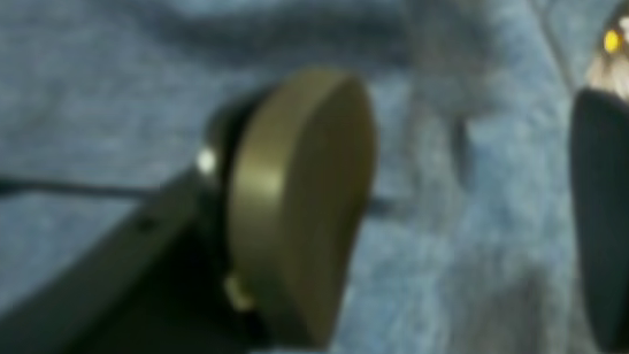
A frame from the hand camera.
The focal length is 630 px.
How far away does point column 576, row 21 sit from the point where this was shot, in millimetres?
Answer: about 180 mm
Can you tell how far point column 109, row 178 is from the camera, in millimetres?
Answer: about 177 mm
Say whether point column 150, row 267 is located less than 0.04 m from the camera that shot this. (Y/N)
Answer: N
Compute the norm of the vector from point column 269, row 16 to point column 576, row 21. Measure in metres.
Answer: about 0.091 m
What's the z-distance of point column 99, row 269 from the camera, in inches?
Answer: about 3.1 in
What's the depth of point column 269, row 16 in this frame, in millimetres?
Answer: about 182 mm
